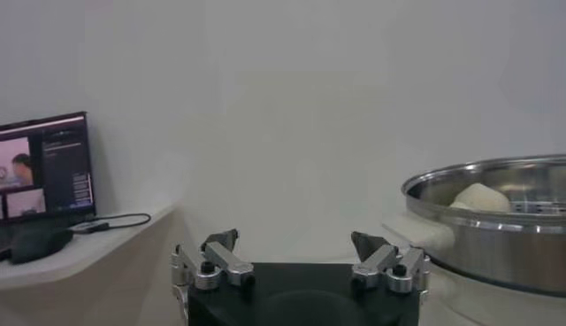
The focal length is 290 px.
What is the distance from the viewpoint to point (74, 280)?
74.5 centimetres

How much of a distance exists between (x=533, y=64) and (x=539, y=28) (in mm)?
76

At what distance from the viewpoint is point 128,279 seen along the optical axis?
2.429 feet

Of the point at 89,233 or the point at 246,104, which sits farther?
the point at 246,104

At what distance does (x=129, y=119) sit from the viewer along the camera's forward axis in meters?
0.707

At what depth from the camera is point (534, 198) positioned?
1.433ft

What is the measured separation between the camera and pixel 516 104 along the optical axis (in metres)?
0.660

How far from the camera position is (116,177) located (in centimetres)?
71.9

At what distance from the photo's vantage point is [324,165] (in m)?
0.697

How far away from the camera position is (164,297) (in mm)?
743

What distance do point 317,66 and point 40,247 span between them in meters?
0.620

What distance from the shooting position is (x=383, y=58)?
67.2cm

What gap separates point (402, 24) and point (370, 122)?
234mm

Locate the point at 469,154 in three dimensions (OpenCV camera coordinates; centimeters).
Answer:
(43.3, -2.3, 67.7)

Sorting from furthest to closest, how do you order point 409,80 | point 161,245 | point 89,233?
point 161,245, point 409,80, point 89,233

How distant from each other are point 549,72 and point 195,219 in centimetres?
88.2

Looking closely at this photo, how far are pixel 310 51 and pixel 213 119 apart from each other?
279 mm

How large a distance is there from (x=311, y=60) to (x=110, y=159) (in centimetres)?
54.5

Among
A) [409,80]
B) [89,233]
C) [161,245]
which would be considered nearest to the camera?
[89,233]

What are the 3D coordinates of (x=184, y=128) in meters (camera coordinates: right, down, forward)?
(-0.242, -0.088, 0.703)

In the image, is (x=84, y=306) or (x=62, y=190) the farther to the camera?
(x=84, y=306)

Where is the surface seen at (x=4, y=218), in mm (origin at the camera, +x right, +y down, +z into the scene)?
(-667, 128, 688)
